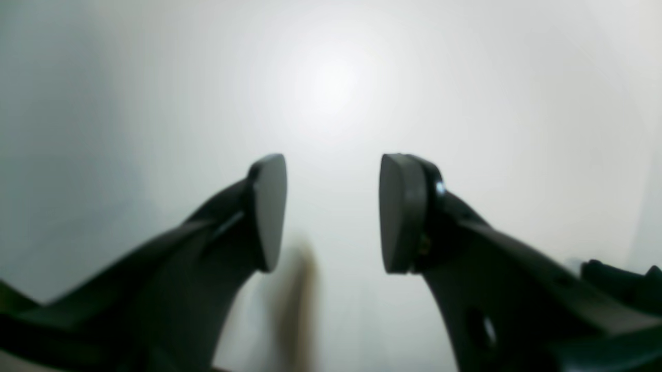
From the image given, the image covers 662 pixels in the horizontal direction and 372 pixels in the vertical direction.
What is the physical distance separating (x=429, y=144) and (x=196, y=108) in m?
0.166

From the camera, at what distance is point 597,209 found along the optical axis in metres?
0.243

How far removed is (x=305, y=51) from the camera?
7.84 inches

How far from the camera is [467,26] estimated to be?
0.750 ft

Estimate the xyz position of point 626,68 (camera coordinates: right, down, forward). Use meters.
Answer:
(0.276, -0.115, 0.262)

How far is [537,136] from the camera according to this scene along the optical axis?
235 mm

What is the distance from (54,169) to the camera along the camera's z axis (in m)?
0.165

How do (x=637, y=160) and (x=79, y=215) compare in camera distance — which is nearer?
(x=79, y=215)

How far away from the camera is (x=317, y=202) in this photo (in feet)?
0.636

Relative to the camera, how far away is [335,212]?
196 mm

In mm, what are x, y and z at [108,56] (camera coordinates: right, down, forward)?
(-145, -85, 176)

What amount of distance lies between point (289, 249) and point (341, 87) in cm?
12.1

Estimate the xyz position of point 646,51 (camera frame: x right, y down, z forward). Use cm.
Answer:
(30.6, -13.6, 26.9)

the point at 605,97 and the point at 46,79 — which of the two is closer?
the point at 46,79

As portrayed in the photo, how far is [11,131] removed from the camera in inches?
6.43

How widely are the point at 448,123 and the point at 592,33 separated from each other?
0.181 m

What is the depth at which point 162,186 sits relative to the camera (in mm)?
176

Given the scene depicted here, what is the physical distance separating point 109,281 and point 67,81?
19.1cm

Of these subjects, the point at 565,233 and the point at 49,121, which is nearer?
the point at 49,121

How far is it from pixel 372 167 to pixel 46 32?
0.226 meters

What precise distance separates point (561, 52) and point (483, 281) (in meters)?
0.282
